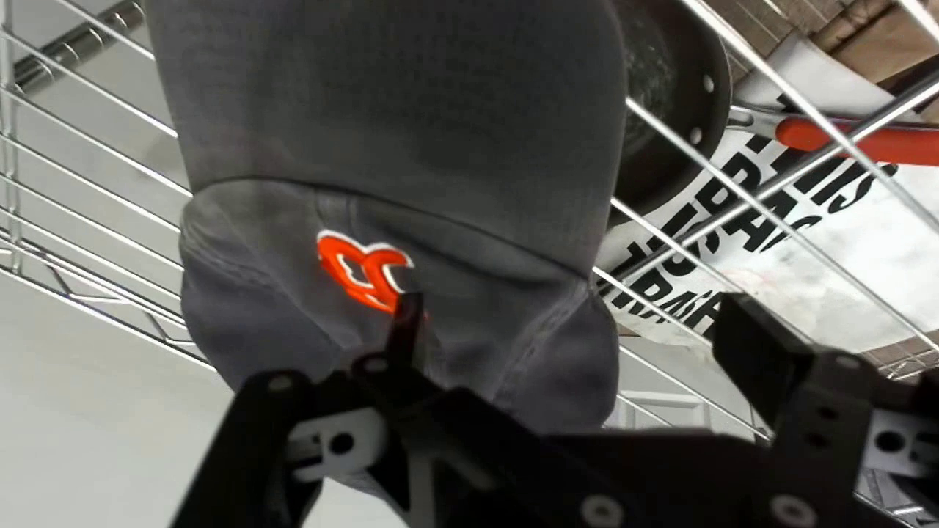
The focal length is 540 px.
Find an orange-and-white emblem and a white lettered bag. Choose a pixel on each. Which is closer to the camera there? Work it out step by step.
Orange-and-white emblem: pixel (367, 267), depth: about 16.8 cm
White lettered bag: pixel (792, 227), depth: about 47.3 cm
Compare the depths: 16.8 < 47.3
Answer: orange-and-white emblem
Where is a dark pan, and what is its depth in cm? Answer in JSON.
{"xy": [667, 88], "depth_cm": 46.4}
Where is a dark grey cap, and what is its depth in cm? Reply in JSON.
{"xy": [396, 110], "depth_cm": 14.2}
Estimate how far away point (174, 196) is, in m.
0.580
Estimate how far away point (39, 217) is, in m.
0.490
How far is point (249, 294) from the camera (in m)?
0.208
